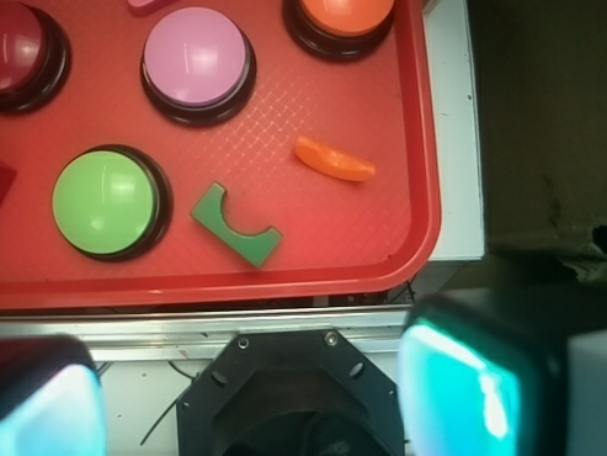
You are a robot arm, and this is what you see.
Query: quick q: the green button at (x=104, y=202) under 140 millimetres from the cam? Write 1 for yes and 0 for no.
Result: 0
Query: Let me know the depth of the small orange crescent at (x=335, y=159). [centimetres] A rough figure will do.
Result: 29 centimetres
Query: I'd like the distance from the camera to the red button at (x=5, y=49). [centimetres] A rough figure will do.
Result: 26 centimetres
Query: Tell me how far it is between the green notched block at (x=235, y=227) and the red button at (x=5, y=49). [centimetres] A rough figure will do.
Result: 22 centimetres
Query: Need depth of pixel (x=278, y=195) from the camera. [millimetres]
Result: 310 millimetres
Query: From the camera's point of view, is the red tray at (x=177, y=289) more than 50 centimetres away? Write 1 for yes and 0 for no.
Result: 0
